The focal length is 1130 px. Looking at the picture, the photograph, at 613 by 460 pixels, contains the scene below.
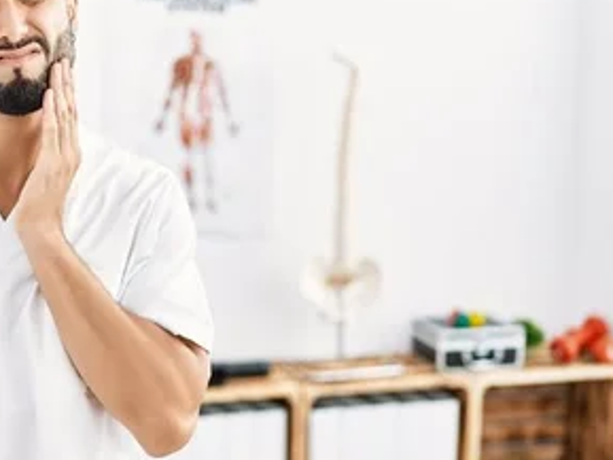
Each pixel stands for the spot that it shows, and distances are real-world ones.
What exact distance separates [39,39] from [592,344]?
94.1 inches

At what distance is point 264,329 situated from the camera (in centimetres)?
313

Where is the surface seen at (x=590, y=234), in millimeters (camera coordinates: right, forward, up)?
(837, 3442, -14)

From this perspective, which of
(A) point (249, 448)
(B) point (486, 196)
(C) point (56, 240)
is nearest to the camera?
(C) point (56, 240)

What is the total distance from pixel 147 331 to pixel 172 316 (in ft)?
0.16

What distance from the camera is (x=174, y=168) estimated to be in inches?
118

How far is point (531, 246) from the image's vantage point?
345 centimetres

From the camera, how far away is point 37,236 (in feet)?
3.82

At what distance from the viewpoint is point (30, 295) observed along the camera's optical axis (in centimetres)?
122

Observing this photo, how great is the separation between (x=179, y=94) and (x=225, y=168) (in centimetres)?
24

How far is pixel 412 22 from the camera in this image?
321 centimetres

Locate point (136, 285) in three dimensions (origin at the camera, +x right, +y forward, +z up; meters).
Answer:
(-0.19, 1.27, -0.06)

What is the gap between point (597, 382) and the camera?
337cm

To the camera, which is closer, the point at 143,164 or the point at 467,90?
the point at 143,164

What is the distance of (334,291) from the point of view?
3.12 meters

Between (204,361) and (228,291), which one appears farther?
(228,291)

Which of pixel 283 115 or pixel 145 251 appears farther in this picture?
pixel 283 115

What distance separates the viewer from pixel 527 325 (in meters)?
3.31

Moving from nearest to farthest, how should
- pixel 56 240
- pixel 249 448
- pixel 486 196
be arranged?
pixel 56 240, pixel 249 448, pixel 486 196

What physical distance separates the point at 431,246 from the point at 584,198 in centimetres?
51

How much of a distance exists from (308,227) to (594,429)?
3.44ft

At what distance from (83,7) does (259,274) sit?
0.86 meters

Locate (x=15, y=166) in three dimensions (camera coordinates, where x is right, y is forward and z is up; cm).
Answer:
(-34, 131, 7)
